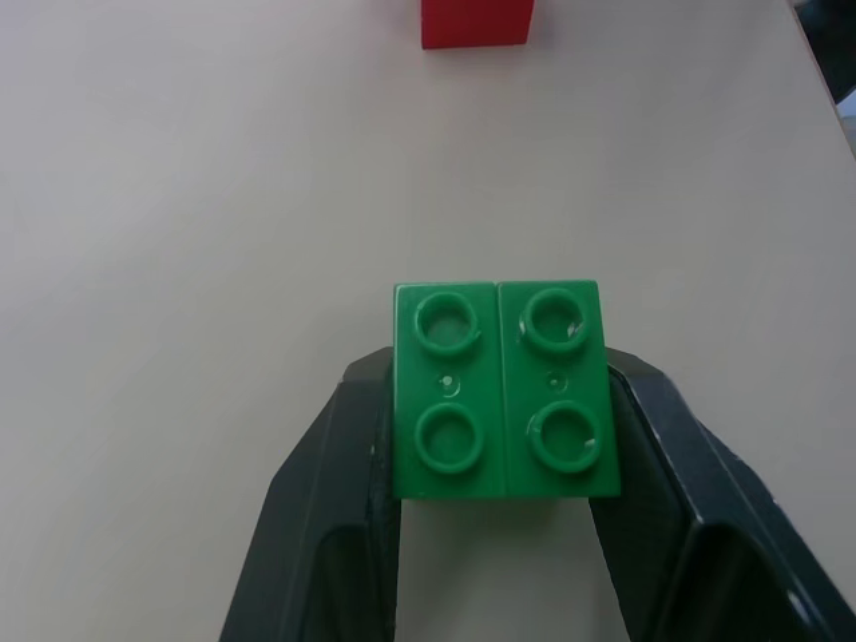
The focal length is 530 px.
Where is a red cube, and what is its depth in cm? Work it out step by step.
Location: (452, 23)
Opposite edges: (421, 24), (528, 24)
Size in pixels = 528 − 421 = 107 px
Actual size ≈ 3.1 cm
Depth = focal length × actual size ÷ size in pixels = 530 × 3.1 ÷ 107 = 15.4 cm
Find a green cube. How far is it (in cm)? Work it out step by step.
Location: (503, 411)
Opposite edges: (393, 391), (607, 388)
Size in pixels = √((607 − 393)² + (391 − 388)²) = 214 px
Actual size ≈ 3.2 cm
Depth = focal length × actual size ÷ size in pixels = 530 × 3.2 ÷ 214 = 7.9 cm
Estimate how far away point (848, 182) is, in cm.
12.4
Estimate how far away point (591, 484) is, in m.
0.073
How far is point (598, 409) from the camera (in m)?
0.077
